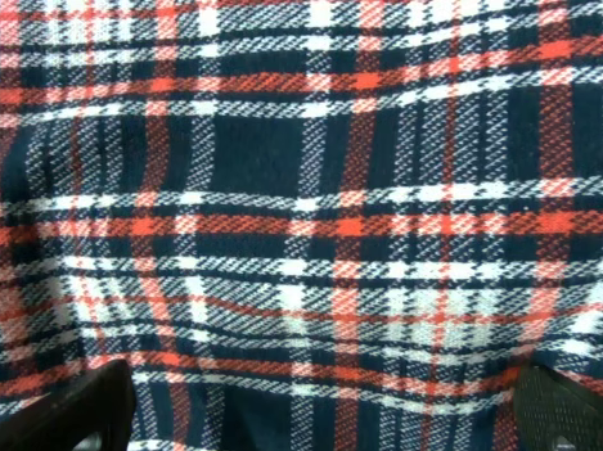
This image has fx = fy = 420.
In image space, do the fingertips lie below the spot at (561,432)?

no

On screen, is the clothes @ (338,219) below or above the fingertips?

above

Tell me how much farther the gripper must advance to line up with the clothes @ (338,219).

~5 mm

